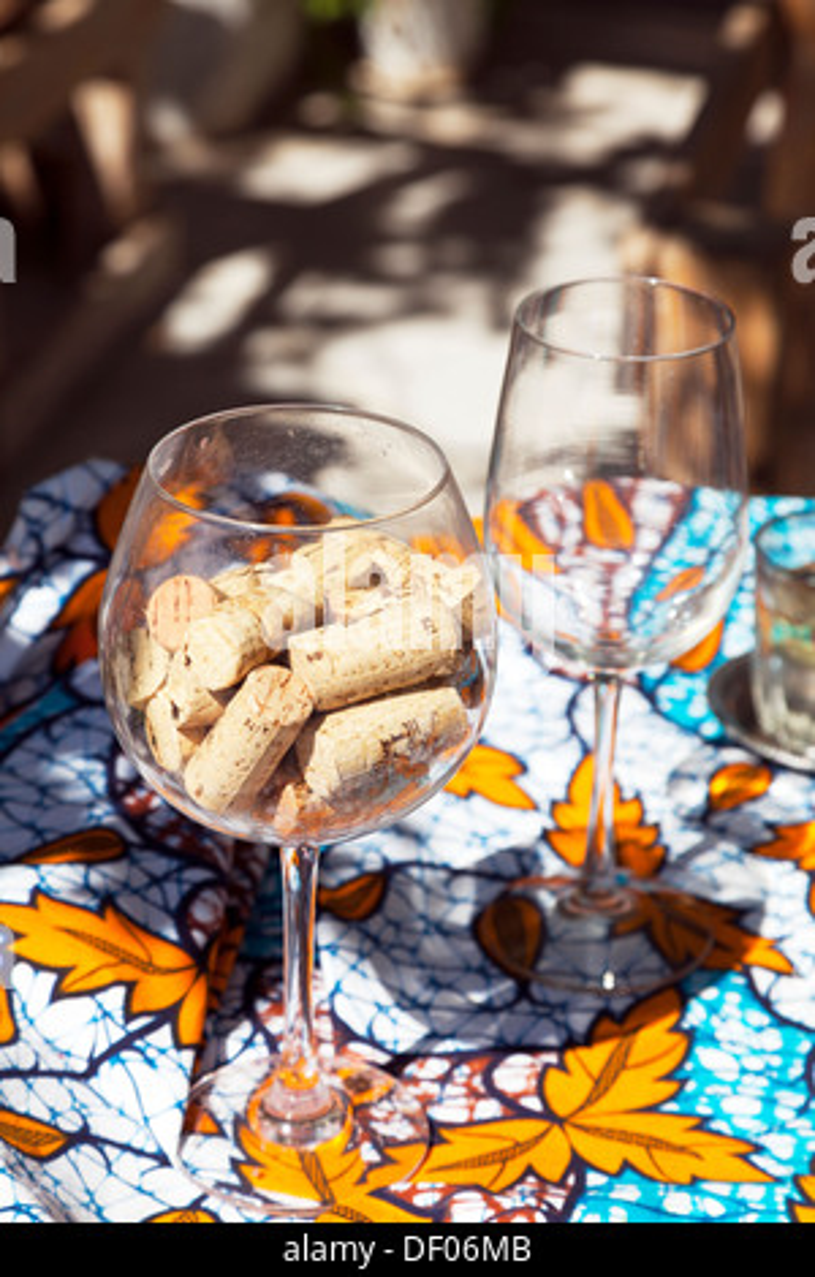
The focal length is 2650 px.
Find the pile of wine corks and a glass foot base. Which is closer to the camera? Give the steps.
Pile of wine corks: at (305, 677), depth ~ 65.6 cm
Glass foot base: at (302, 1147), depth ~ 75.5 cm
Depths: 65.6 < 75.5
Closer to the camera: pile of wine corks
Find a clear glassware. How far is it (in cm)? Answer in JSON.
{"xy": [297, 721], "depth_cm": 65.6}
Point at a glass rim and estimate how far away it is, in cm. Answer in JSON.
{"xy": [281, 411], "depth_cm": 72.8}
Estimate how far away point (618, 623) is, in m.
0.80
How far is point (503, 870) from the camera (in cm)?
87.4
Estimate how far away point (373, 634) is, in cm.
65.6
